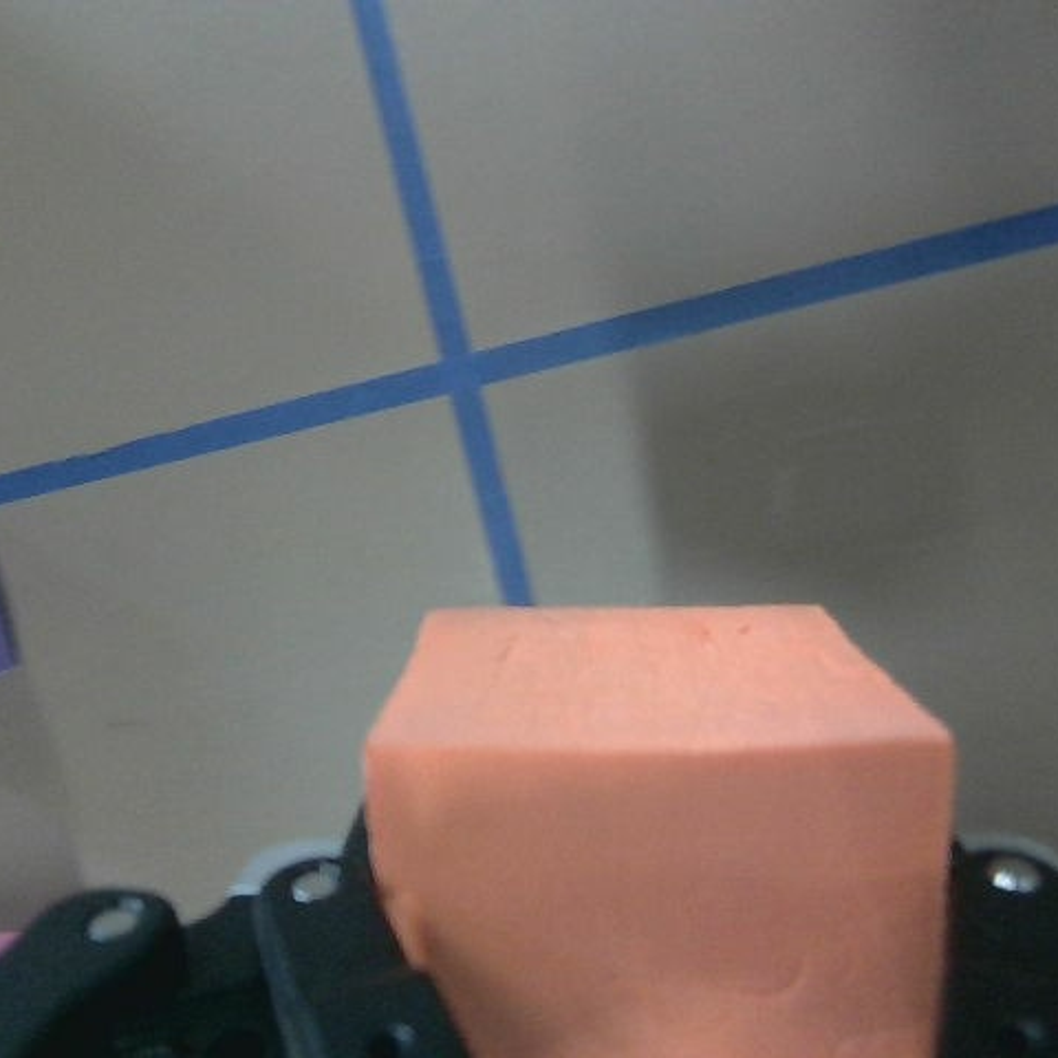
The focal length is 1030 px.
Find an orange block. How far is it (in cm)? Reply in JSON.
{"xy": [657, 825], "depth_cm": 10.6}
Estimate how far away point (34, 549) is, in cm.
34.6
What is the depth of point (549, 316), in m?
0.300
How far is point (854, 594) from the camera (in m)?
0.291
